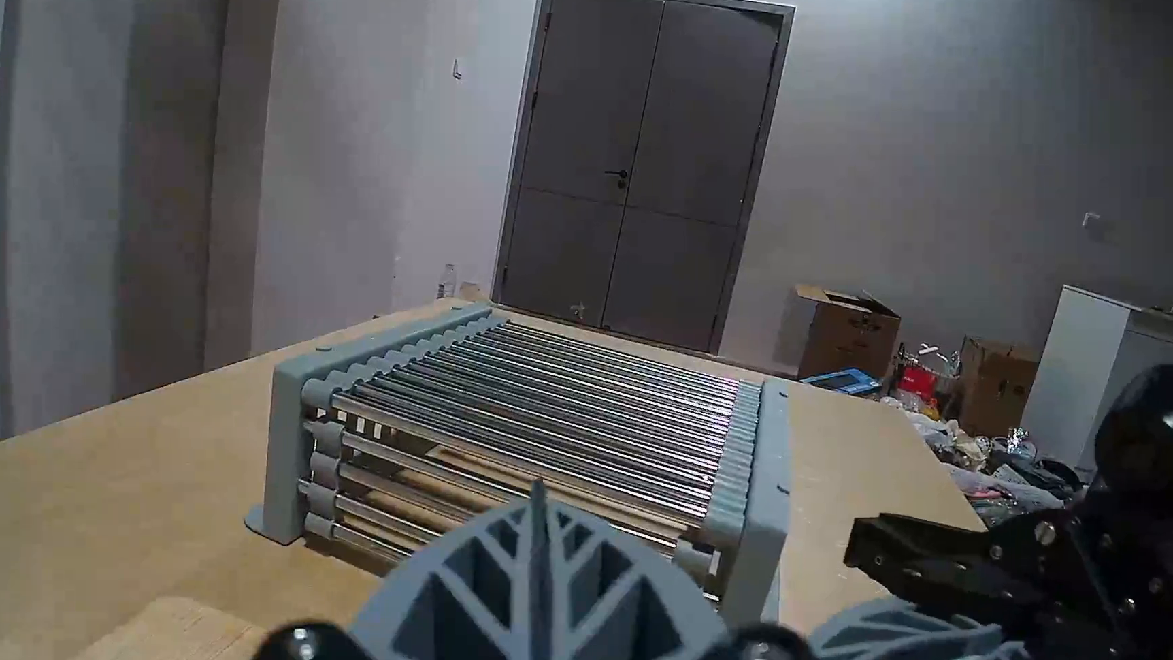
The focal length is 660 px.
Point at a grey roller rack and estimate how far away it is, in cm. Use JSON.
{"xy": [555, 411], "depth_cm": 33.0}
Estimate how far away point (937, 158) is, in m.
3.744
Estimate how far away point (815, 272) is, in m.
4.044
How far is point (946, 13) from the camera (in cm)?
360.4
